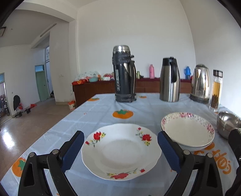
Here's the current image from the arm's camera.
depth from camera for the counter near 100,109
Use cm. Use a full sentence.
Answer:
In camera coordinates, the counter near 100,109 has a depth of 47.2 cm.
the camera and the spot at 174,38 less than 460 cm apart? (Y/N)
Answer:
Y.
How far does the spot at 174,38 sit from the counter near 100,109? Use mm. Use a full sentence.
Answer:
Measured point to point, the counter near 100,109 and the spot at 174,38 are 2826 mm apart.
